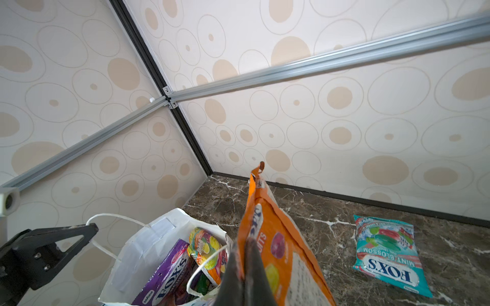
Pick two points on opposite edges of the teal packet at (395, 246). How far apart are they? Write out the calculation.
Real span ≈ 15.6 cm
Opposite edges: (385, 281), (403, 222)
Apparent span = √((403 - 385)² + (281 - 222)²) = 62 px
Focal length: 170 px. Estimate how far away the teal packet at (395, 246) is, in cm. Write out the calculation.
Depth = focal length × real span / apparent span = 170 × 15.6 / 62 = 42.8 cm
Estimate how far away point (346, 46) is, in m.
0.373
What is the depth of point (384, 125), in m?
0.430
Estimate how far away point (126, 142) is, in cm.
65.5
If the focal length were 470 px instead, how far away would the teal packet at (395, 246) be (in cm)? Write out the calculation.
Depth = focal length × real span / apparent span = 470 × 15.6 / 62 = 118.3 cm
